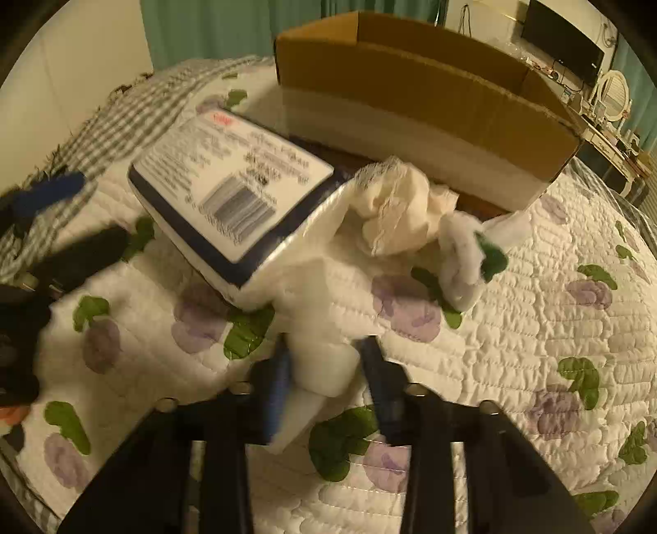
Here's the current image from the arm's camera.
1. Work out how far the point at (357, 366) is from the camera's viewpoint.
0.110 m.
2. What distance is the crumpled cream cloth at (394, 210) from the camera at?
0.121 m.
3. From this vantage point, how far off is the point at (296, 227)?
0.103 m.
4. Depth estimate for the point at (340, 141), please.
0.171 m.
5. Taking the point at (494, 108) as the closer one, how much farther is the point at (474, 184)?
0.056 m.
